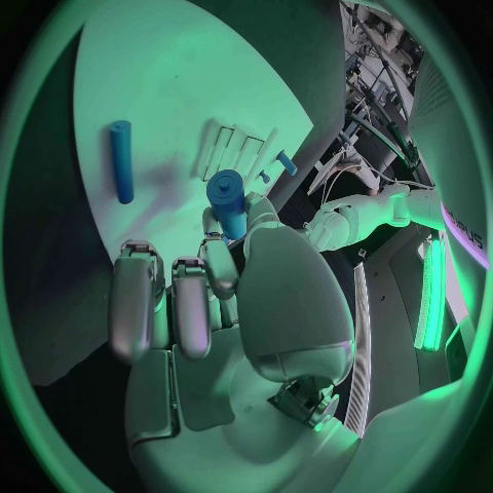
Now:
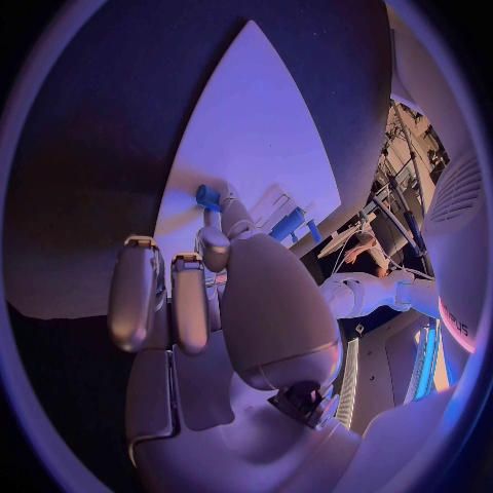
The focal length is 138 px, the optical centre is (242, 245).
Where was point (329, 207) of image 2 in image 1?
[299, 133]
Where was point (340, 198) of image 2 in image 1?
[310, 120]
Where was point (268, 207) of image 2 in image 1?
[211, 151]
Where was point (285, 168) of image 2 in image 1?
[213, 96]
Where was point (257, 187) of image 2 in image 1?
[186, 133]
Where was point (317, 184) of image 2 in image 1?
[272, 104]
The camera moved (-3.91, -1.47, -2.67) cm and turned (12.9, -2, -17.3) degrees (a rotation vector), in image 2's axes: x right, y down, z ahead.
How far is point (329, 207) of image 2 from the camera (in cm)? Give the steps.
Match in image 1: (299, 133)
Lens distortion: too large to triangulate
Depth by eye ≈ 30.2 cm
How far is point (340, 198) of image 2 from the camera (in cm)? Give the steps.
Match in image 1: (310, 120)
Lens distortion: too large to triangulate
Depth by eye ≈ 29.4 cm
